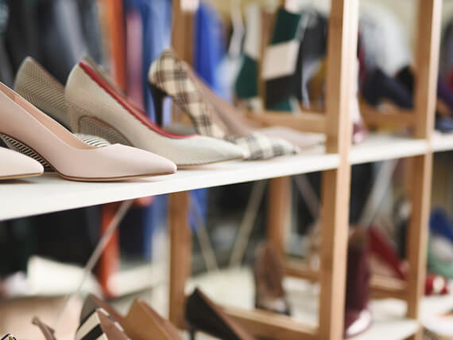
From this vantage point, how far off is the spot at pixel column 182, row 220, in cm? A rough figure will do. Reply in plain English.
Looking through the camera, the spot at pixel column 182, row 220 is about 147 cm away.

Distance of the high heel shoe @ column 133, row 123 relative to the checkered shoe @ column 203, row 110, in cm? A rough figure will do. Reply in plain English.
The distance from the checkered shoe @ column 203, row 110 to the high heel shoe @ column 133, row 123 is 13 cm.

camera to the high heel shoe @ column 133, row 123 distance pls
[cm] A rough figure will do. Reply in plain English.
The camera sees the high heel shoe @ column 133, row 123 at a depth of 113 cm.

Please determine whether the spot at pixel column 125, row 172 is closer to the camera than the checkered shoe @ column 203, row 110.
yes

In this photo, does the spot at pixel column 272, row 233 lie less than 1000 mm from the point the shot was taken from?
no

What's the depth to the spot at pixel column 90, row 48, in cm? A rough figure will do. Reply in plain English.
The camera sees the spot at pixel column 90, row 48 at a depth of 180 cm.

